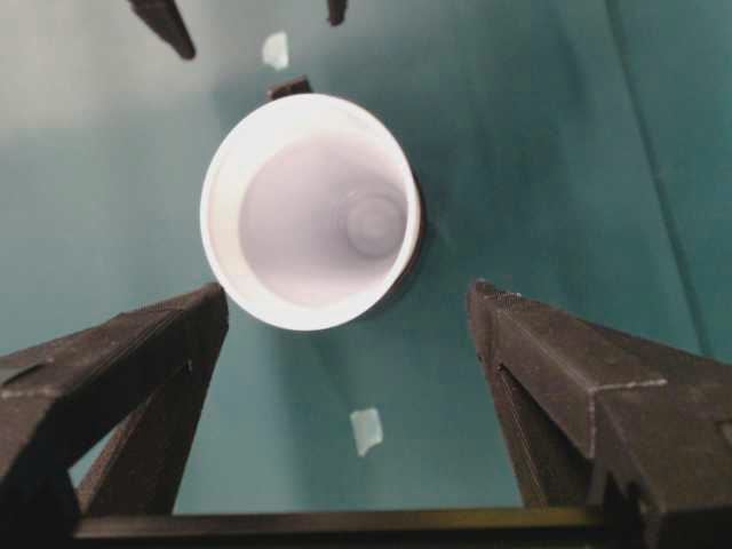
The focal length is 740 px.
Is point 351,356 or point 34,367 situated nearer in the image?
point 34,367

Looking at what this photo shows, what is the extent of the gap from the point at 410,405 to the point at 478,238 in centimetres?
8.1

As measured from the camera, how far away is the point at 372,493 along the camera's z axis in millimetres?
328

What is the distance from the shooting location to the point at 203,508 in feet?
1.099

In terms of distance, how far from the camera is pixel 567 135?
33.9 cm

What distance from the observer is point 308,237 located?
312 mm

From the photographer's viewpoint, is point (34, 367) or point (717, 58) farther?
point (717, 58)

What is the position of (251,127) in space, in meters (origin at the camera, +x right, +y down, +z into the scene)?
(-0.039, -0.055, 0.262)

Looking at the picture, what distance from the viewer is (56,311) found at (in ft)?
1.152

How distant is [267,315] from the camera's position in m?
0.259

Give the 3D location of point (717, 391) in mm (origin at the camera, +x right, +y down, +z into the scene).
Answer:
(43, 13, 89)

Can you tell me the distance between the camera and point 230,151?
0.865 feet

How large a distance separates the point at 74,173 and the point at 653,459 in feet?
1.100

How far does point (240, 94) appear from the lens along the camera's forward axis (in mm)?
354

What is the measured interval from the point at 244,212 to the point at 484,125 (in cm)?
12.8

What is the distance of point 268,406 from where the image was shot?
0.337 metres

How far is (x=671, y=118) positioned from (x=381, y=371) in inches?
6.86

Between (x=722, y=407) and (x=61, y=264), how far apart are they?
0.326 metres

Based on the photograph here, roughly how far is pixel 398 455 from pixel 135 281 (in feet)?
0.479

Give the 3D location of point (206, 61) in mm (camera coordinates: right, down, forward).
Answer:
(-75, -108, 358)
